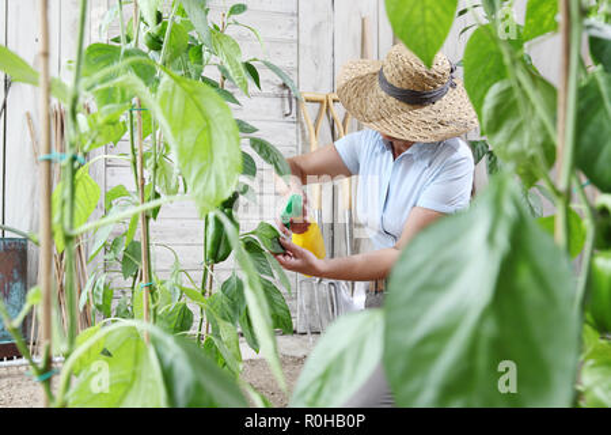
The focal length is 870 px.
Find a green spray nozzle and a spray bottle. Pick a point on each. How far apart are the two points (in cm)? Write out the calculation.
Green spray nozzle: at (292, 210), depth: about 242.8 cm
Spray bottle: at (311, 231), depth: about 260.4 cm
Gap across the image: about 8.3 cm
Depth gap = 260.4 - 242.8 = 17.6 cm
Distance = sqrt(gap across the image^2 + depth gap^2) = sqrt(8.3^2 + 17.6^2) = 19.5 cm
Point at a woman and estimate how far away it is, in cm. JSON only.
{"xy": [391, 170], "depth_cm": 272.8}
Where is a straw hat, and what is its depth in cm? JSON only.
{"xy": [406, 97], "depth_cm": 245.8}
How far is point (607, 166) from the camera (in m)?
1.19
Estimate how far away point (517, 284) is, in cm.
110.9
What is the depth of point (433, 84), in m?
2.44
